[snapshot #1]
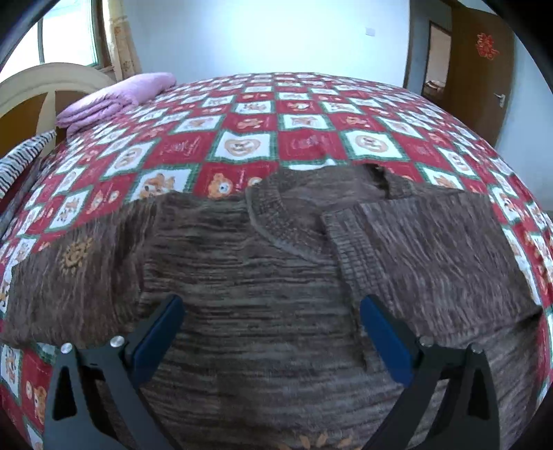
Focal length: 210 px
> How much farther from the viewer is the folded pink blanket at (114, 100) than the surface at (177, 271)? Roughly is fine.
roughly 40 centimetres
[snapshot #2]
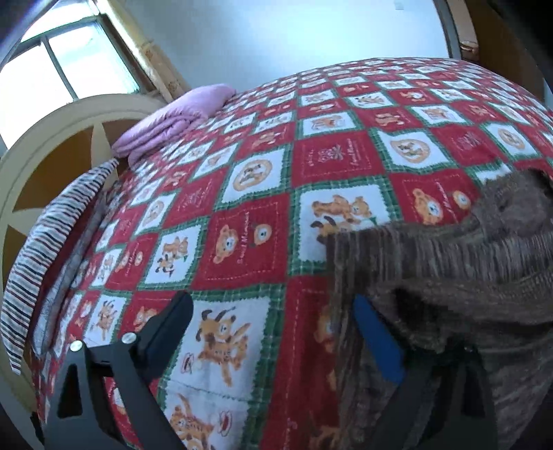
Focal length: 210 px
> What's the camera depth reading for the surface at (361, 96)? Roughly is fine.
roughly 32 centimetres
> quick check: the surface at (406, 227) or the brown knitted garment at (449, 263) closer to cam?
the brown knitted garment at (449, 263)
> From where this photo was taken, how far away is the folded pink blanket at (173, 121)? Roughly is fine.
roughly 64 centimetres
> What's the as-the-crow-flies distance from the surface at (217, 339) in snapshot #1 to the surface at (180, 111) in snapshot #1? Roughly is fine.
roughly 53 centimetres
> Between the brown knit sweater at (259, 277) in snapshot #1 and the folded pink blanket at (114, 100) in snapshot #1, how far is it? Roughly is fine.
roughly 91 centimetres
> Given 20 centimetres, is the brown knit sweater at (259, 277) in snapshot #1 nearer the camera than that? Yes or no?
yes
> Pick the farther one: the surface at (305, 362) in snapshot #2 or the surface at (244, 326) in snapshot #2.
the surface at (244, 326) in snapshot #2
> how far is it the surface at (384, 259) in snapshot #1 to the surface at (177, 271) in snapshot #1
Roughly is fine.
roughly 15 centimetres
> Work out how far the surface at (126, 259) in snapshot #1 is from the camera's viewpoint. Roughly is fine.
roughly 14 centimetres
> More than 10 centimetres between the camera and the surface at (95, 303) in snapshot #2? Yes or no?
yes
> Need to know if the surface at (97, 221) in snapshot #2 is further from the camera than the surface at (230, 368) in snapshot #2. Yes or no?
yes
